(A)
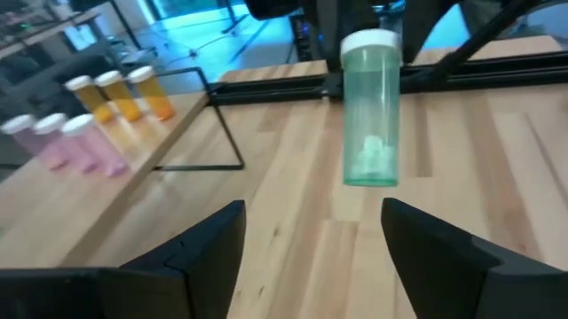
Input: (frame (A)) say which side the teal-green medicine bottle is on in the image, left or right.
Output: Right.
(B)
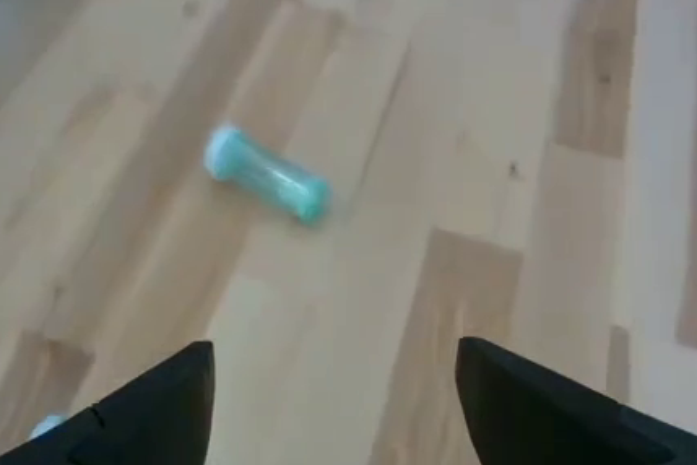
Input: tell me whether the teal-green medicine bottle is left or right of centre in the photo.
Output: Left.
